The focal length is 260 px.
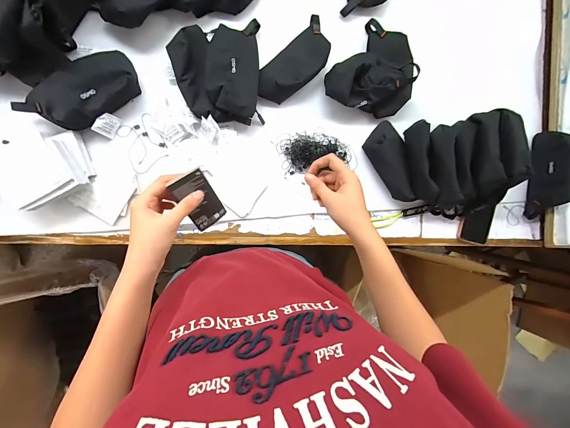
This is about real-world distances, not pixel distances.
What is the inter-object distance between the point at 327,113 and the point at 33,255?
146.2 centimetres

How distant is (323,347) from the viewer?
197 millimetres

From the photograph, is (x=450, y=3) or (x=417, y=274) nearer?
(x=450, y=3)

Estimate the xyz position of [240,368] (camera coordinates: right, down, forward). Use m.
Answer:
(-0.031, 0.109, 0.183)

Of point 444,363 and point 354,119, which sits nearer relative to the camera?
point 444,363

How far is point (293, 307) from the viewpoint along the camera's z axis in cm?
25.4

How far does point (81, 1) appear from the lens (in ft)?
1.63

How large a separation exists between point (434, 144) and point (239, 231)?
0.46 metres

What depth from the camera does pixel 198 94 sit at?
531mm

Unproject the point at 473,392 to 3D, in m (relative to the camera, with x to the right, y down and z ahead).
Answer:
(0.165, 0.157, 0.226)

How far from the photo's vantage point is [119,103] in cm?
50.8

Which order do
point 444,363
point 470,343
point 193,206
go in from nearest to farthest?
point 444,363 < point 193,206 < point 470,343

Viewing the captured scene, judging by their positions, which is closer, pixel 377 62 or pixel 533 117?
pixel 377 62

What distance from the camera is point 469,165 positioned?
1.797 ft

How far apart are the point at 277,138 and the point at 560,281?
52.32 inches

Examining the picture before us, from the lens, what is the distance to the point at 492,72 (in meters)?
0.79

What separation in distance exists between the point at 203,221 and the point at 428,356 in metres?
0.32

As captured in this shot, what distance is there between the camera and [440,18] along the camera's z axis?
2.963 feet

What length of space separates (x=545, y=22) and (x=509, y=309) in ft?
2.69

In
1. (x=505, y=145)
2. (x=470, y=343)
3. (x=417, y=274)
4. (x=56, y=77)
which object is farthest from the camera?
(x=417, y=274)

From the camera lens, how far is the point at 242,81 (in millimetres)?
518

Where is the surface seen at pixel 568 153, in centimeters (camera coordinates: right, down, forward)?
(62.1, -13.2, 56.6)

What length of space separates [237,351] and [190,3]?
0.62 meters
